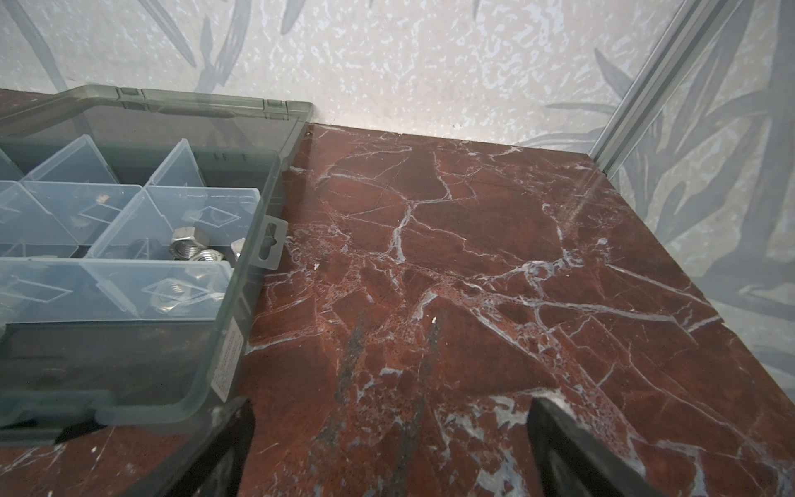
the nut at (189,239) in-plane end effector correction = 14.2cm to the left, then 0.2cm up.
end effector to the nut at (189,239) axial = 12.6cm.
